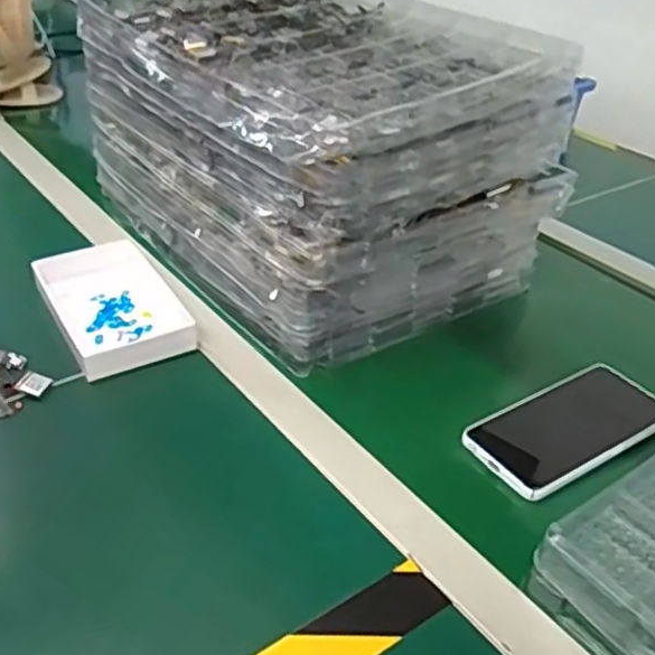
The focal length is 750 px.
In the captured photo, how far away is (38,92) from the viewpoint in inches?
46.34

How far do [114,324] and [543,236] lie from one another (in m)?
0.434

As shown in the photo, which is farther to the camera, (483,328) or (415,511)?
(483,328)

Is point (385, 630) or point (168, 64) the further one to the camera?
point (168, 64)

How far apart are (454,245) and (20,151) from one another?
0.722 metres

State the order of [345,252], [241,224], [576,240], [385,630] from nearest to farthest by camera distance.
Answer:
[385,630] → [345,252] → [241,224] → [576,240]

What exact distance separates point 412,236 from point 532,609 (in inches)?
12.66

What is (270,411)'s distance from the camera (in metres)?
0.580

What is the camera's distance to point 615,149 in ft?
3.785

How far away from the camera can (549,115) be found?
2.316 feet

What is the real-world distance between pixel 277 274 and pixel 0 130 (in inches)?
26.59

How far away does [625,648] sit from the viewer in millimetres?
415

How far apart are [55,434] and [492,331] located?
45.5 cm

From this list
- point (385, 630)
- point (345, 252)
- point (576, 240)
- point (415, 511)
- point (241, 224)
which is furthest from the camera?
point (576, 240)

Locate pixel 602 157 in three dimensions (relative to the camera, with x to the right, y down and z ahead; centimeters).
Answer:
(42.2, -26.1, 116.3)

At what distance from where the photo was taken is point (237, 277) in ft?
2.250

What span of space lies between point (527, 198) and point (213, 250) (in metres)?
0.300

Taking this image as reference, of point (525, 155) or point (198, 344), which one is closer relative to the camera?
point (198, 344)

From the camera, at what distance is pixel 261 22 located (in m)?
0.796

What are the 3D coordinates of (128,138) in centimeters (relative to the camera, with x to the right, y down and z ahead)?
(-22.3, -21.1, 83.9)

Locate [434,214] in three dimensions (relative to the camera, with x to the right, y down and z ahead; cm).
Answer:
(9.3, -9.8, 65.4)

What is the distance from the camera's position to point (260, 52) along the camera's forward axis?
2.388 ft

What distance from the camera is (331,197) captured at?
22.95 inches
